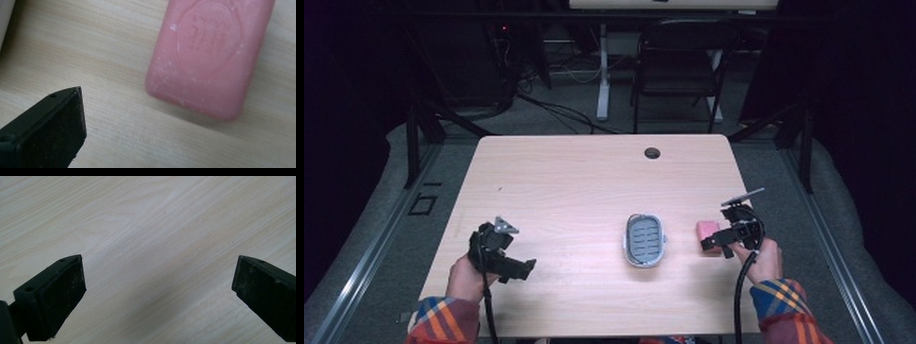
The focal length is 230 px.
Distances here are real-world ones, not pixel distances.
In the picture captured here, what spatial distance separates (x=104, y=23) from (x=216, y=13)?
8.0cm

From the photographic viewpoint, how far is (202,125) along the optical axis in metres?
0.136

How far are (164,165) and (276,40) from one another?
0.102 m

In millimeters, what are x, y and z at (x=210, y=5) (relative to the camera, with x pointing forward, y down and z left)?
(106, -38, -31)

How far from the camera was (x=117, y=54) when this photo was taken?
15.3 cm

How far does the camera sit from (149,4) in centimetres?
14.6

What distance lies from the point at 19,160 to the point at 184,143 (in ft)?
0.321

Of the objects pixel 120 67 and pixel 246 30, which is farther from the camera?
pixel 120 67

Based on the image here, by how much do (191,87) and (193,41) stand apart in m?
0.023

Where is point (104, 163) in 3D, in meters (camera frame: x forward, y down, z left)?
(0.156, 0.053, 0.028)

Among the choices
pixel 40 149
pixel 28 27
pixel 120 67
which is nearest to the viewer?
pixel 40 149

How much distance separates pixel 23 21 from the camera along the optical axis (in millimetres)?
176

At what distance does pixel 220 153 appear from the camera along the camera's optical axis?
132mm

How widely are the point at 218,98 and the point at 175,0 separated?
0.054 meters

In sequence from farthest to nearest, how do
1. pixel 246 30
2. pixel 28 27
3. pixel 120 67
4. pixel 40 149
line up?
pixel 28 27 → pixel 120 67 → pixel 246 30 → pixel 40 149

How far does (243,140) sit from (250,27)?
2.62 inches

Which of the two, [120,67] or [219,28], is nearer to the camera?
[219,28]

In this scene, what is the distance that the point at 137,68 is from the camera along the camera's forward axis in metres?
0.149

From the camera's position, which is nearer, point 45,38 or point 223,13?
point 223,13

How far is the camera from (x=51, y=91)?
16.8 cm

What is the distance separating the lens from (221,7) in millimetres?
105

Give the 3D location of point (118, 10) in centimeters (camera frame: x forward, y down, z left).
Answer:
(15.3, -5.0, 1.9)

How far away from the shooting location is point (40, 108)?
7.6 centimetres
